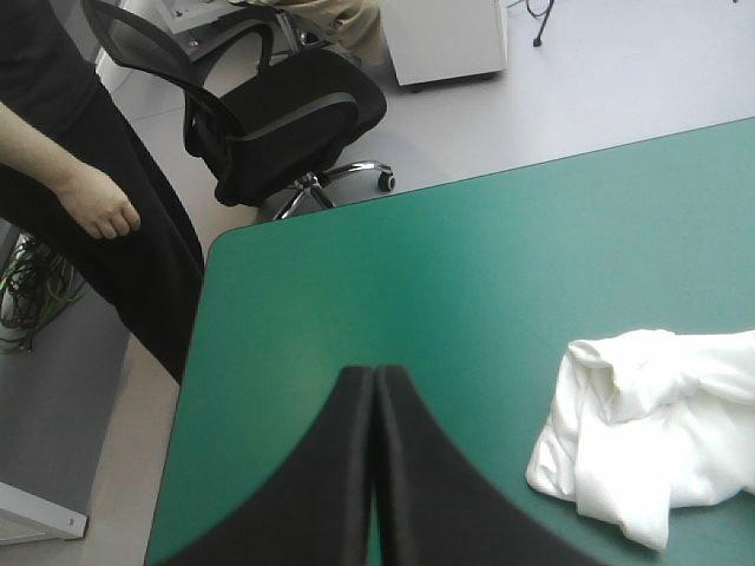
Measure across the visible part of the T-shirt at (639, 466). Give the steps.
Physical size ~ 17.8 cm
Edges: (639, 330), (639, 543)
Size in pixels = 543 - 330 = 213 px
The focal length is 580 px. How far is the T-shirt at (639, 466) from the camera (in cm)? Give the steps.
Distance from the camera = focal length * physical size / size in pixels = 580 * 17.8 / 213 = 48.5 cm
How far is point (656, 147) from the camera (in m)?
0.657
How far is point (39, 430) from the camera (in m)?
1.834
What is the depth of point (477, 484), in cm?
7.6
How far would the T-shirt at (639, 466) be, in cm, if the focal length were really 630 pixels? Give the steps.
Distance from the camera = focal length * physical size / size in pixels = 630 * 17.8 / 213 = 52.6 cm
